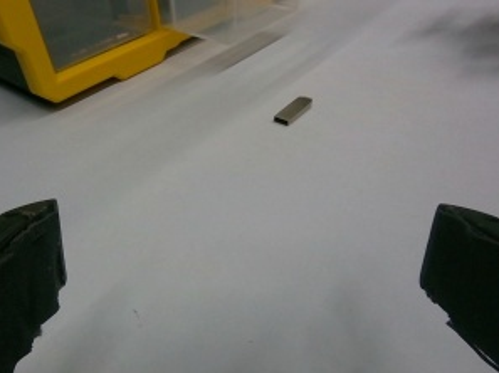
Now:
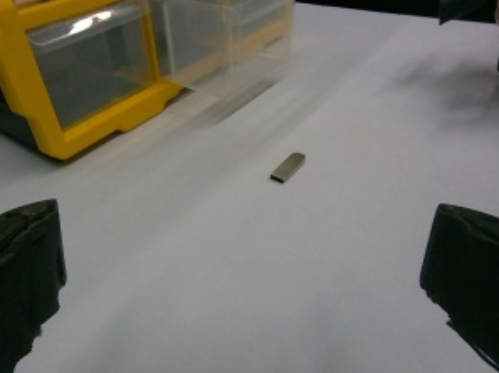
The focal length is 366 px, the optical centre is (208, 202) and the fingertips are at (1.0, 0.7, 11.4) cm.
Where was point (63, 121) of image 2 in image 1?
[55, 62]
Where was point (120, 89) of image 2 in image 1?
[118, 37]
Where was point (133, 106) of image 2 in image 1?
[131, 51]
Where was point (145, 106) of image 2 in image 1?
[144, 53]
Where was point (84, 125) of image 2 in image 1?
[79, 67]
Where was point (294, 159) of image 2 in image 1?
[299, 102]
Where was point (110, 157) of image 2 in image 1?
[105, 102]
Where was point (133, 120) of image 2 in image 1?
[131, 67]
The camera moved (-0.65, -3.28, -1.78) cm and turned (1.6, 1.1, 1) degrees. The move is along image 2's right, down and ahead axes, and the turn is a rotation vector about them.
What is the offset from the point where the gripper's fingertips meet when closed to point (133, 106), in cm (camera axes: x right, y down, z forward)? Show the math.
Same point in image 1: (131, 51)
Lens distortion: small
Corrected for the turn = (131, 51) rotated by (-1.6, -1.1, -1) degrees = (122, 64)
Shift in y = 64 - 106 = -42 px
Pixels from centre = 64 - 202 = -138 px
Depth = (focal length × move down - pixels from centre × move ahead) / shift = (366 × (-3.28) - (-138) × (-1.78)) / (-42) = (-1200.48 - 245.64) / (-42) = -1446.12 / (-42) = 34.4 cm
Right of the camera = (x - centre x) × depth / focal length = (133 - 208) × 34.4 / 366 = -7.0 cm
Down from the camera = (y - centre y) × depth / focal length = (106 - 202) × 34.4 / 366 = -9.0 cm
From the fingertips = (right, down, depth) - fingertips = (-7.0, -9.0, 34.4) - (1.0, 0.7, 11.4) = (-8.0, -9.7, 23.0) cm
If I closed now, would that point be between the fingertips? no
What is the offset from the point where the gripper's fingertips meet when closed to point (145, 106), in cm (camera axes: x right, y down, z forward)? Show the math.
Same point in image 1: (144, 53)
Lens distortion: small
Corrected for the turn = (144, 53) rotated by (-1.6, -1.1, -1) degrees = (135, 65)
Shift in y = 65 - 106 = -41 px
Pixels from centre = 65 - 202 = -137 px
Depth = (focal length × move down - pixels from centre × move ahead) / shift = (366 × (-3.28) - (-137) × (-1.78)) / (-41) = (-1200.48 - 243.86) / (-41) = -1444.34 / (-41) = 35.2 cm
Right of the camera = (x - centre x) × depth / focal length = (145 - 208) × 35.2 / 366 = -6.1 cm
Down from the camera = (y - centre y) × depth / focal length = (106 - 202) × 35.2 / 366 = -9.2 cm
From the fingertips = (right, down, depth) - fingertips = (-6.1, -9.2, 35.2) - (1.0, 0.7, 11.4) = (-7.1, -9.9, 23.8) cm
If I closed now, would that point be between the fingertips? no
